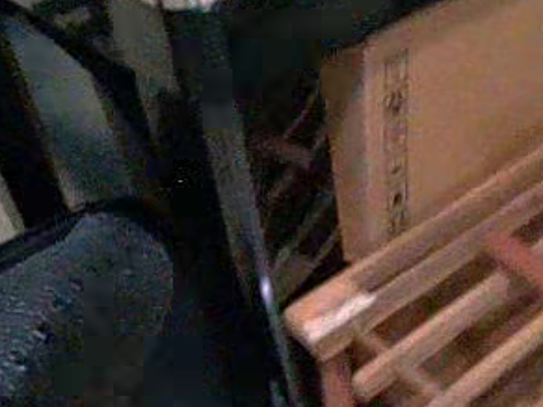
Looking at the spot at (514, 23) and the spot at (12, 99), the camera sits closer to the spot at (514, 23).
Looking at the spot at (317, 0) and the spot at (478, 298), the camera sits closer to the spot at (317, 0).
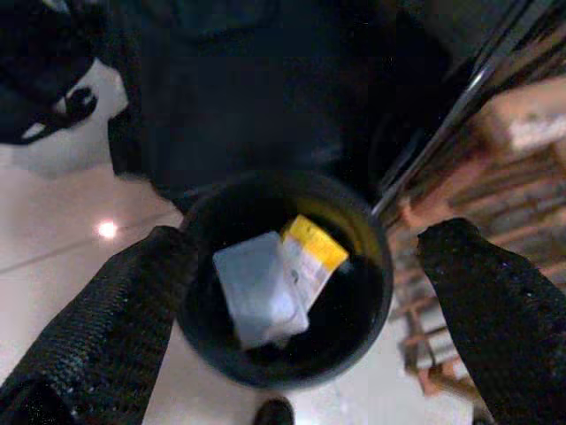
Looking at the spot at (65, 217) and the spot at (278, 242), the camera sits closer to the spot at (278, 242).
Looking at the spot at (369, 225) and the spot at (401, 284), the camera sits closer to the spot at (369, 225).
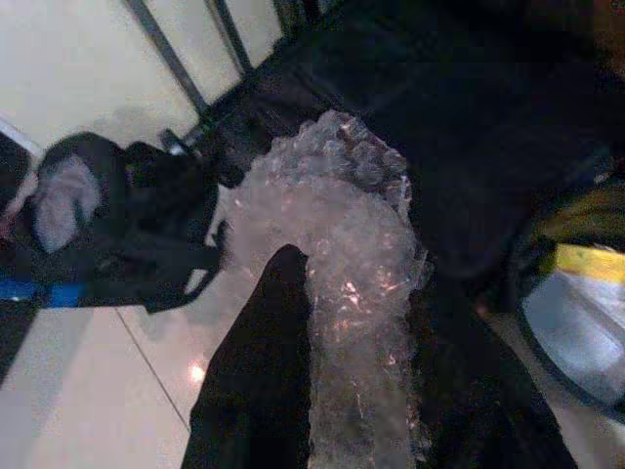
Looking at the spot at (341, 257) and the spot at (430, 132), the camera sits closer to the spot at (341, 257).
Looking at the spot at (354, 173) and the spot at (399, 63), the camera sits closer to the spot at (354, 173).
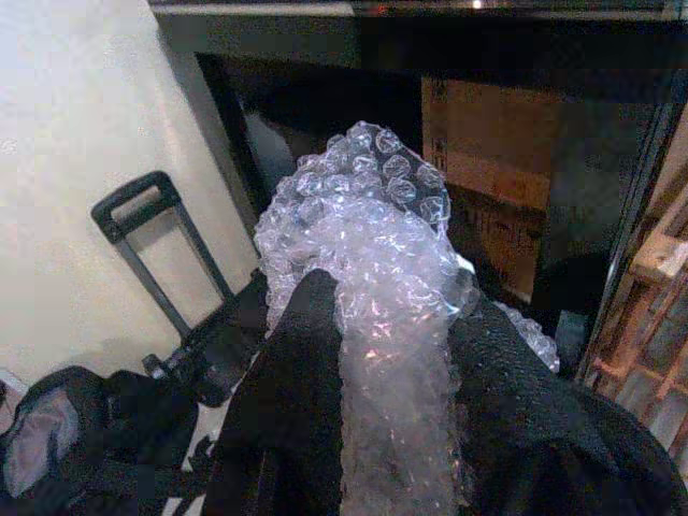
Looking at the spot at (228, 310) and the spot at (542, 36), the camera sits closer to the spot at (542, 36).
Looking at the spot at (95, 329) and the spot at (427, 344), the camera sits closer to the spot at (427, 344).
